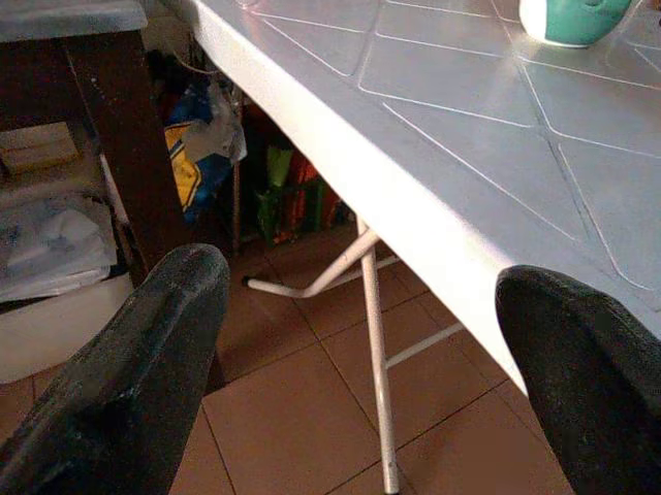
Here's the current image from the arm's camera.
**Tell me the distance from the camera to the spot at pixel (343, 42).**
12.1 in from the camera.

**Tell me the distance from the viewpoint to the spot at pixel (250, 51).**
Close to 11.9 in.

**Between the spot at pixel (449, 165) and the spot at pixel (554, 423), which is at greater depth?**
Probably the spot at pixel (449, 165).

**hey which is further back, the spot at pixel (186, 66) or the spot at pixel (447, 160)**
I'd go with the spot at pixel (186, 66).

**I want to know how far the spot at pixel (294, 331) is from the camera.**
That's 38.3 in.

